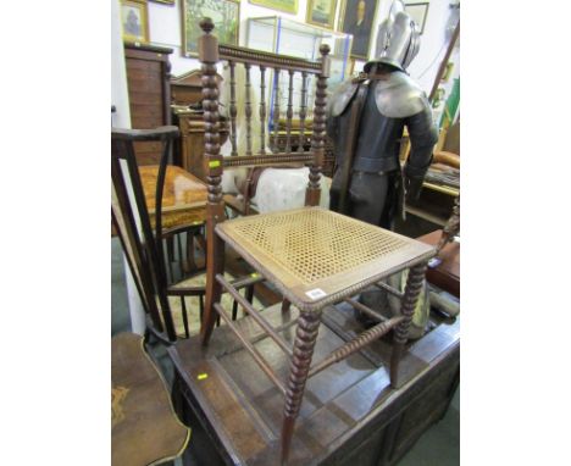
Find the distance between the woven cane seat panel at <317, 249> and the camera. approx. 36.5 in
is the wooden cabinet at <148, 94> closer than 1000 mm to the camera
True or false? false
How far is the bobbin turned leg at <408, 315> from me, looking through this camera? approx. 39.8 in
